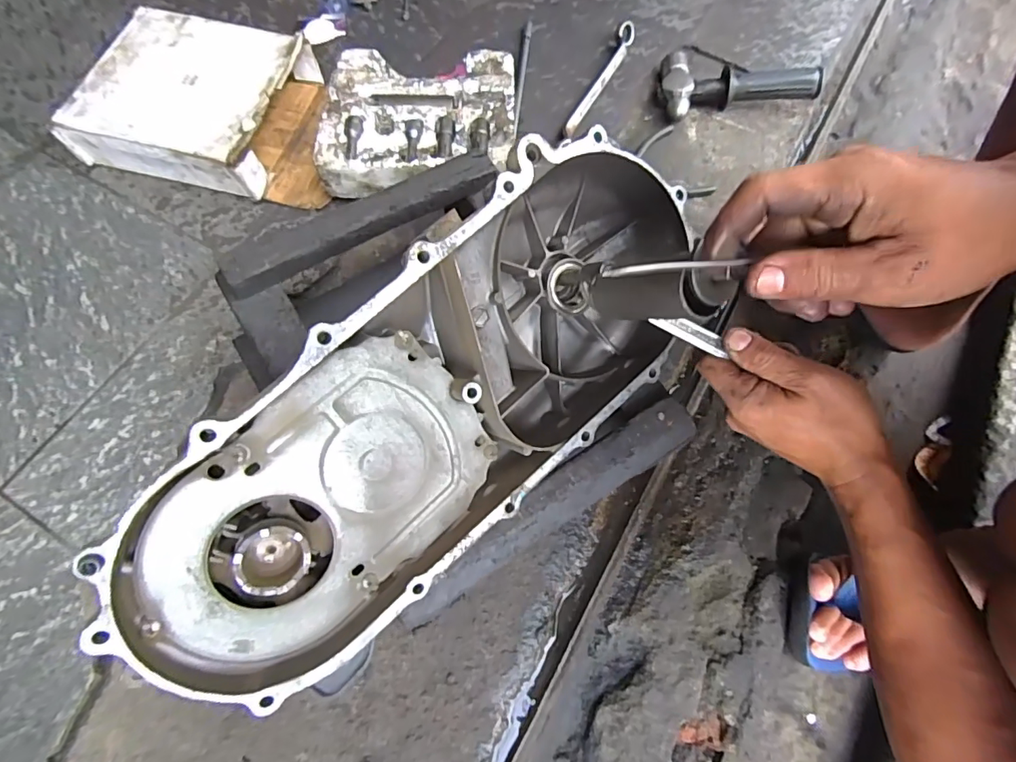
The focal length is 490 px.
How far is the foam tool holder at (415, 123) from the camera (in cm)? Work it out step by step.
Edge pixels: (318, 124), (516, 124)
Physical size ~ 23.3 cm
Size in pixels = 516 - 318 = 198 px
Depth = focal length * physical size / size in pixels = 490 * 23.3 / 198 = 57.7 cm
